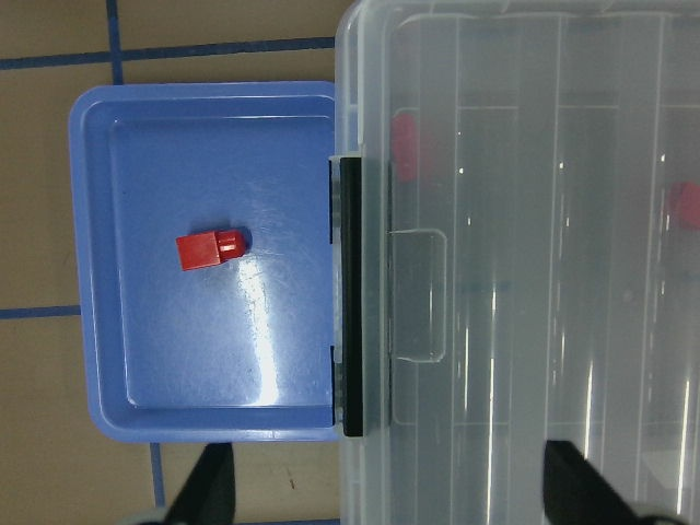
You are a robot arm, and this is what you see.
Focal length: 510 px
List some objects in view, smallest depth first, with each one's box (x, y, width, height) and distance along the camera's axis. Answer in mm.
1. red plastic block: [176, 230, 70, 40]; 464 mm
2. blue tray: [70, 82, 265, 360]; 502 mm

